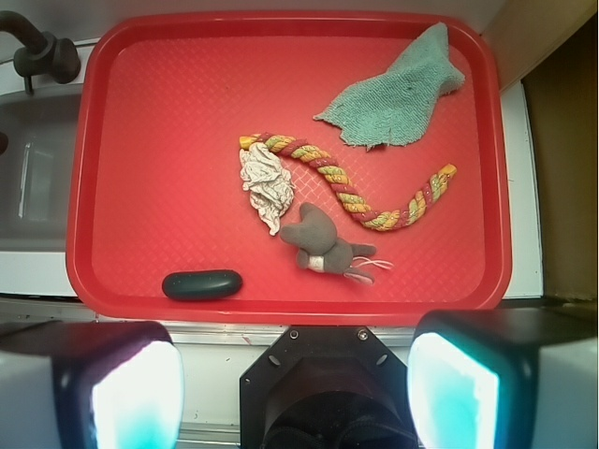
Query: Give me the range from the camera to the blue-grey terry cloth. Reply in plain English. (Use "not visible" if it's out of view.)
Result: The depth of the blue-grey terry cloth is 27.7cm.
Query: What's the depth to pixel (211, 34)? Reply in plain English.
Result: Seen from the camera, pixel (211, 34) lies at a depth of 30.1cm.
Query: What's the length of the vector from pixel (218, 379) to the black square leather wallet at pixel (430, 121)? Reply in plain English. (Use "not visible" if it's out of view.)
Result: not visible
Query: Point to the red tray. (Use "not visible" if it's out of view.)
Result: (139, 75)
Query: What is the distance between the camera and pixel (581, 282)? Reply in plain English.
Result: The image puts pixel (581, 282) at a depth of 23.6cm.
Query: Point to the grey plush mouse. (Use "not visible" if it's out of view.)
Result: (323, 243)
